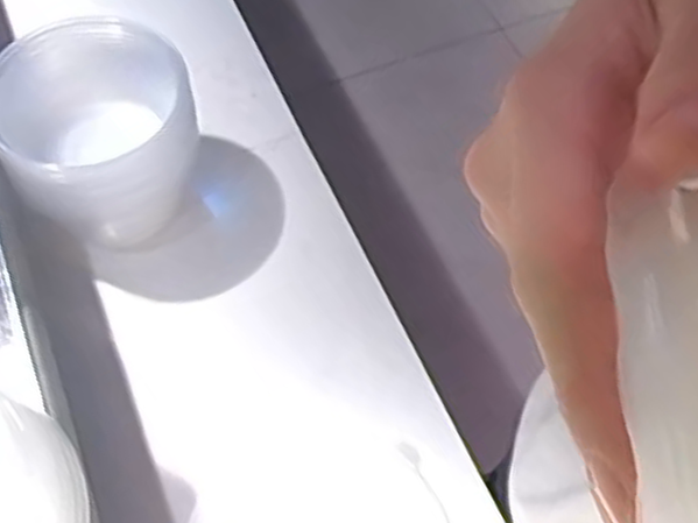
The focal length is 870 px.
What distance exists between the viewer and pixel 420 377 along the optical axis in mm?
511

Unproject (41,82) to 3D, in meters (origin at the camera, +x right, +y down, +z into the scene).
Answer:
(-0.185, -0.108, 0.518)

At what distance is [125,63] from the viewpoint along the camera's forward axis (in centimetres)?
53.5

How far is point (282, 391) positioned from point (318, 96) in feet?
3.774

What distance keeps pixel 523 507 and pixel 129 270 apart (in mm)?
288

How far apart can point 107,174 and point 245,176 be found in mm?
130

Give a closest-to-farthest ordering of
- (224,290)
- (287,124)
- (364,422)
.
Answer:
(364,422)
(224,290)
(287,124)

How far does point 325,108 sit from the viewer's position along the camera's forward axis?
1597mm

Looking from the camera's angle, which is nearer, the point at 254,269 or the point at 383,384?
the point at 383,384

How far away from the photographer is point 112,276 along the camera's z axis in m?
0.551

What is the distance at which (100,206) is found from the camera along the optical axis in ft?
1.601

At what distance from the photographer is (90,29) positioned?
0.517m

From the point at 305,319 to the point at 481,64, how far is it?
4.337 ft

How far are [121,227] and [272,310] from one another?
0.342 ft

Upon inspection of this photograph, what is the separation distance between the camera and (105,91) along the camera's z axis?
0.544 metres

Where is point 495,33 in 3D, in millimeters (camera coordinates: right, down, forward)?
(295, -459, 1757)

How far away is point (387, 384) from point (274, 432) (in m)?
0.071

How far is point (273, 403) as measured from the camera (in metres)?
0.499

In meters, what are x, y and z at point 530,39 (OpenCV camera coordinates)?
(0.377, -0.461, 1.816)

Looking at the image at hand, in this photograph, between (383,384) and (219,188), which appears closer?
(383,384)

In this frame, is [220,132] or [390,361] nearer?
[390,361]

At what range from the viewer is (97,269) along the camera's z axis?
21.69 inches

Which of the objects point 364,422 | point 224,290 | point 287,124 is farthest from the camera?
point 287,124
